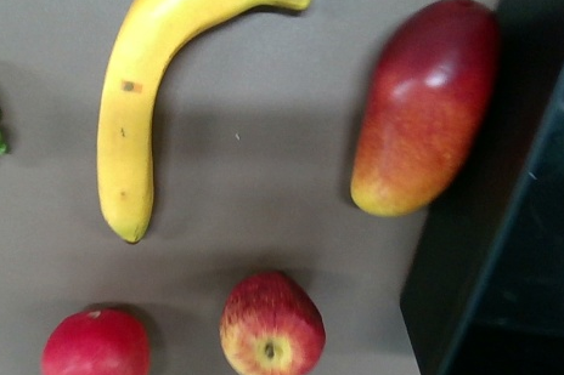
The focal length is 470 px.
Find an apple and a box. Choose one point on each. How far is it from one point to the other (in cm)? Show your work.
Apple: at (270, 328), depth: about 29.6 cm
Box: at (529, 233), depth: about 32.0 cm
Offset in the image plane: about 19.0 cm
Depth offset = 32.0 - 29.6 = 2.4 cm
Straight-line distance = sqrt(offset in the image plane^2 + depth offset^2) = sqrt(19.0^2 + 2.4^2) = 19.2 cm
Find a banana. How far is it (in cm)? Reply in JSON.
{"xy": [144, 87], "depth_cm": 26.0}
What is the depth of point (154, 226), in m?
0.335
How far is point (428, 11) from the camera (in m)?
0.242
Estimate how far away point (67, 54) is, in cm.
28.9
